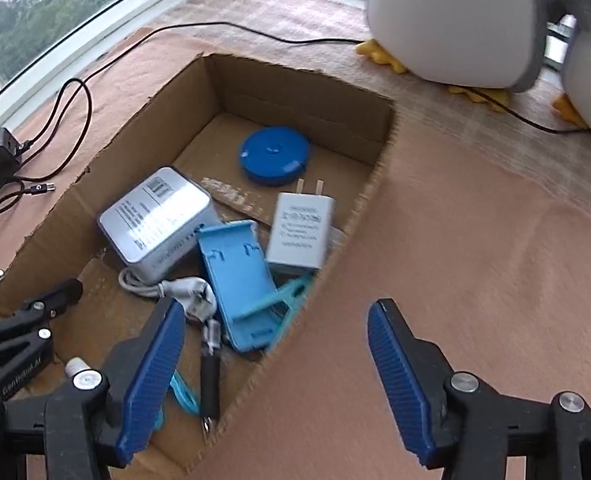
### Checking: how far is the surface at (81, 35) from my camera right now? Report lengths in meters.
0.418m

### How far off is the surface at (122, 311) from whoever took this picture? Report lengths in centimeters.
24.5cm

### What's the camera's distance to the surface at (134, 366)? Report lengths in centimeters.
8.1cm

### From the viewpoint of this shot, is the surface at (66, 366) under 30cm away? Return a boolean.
true

